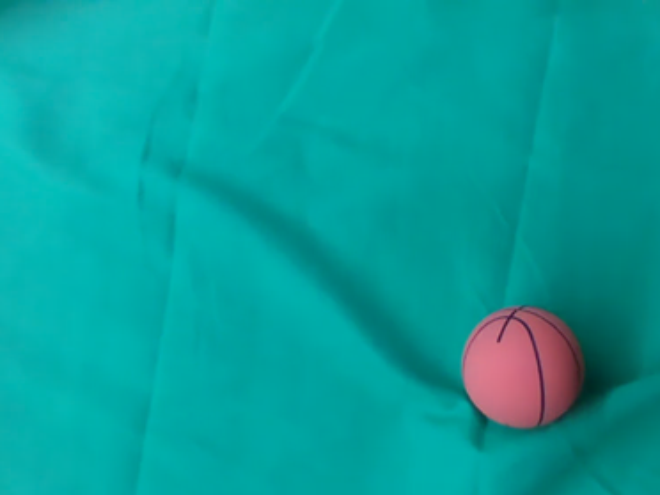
- I'm curious how wide the ball is. Give it in centimeters. No need to be exact.
- 6 cm
